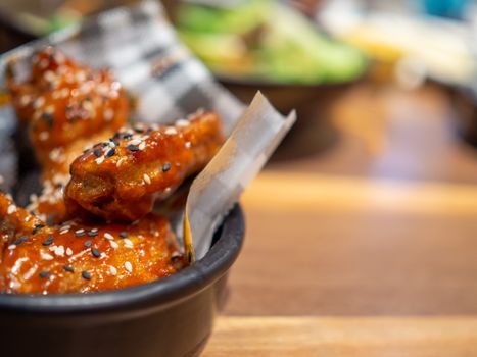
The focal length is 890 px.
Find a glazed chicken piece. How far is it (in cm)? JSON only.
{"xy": [64, 116], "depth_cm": 40.8}
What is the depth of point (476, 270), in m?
0.478
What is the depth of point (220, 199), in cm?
37.0
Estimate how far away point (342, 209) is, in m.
0.536
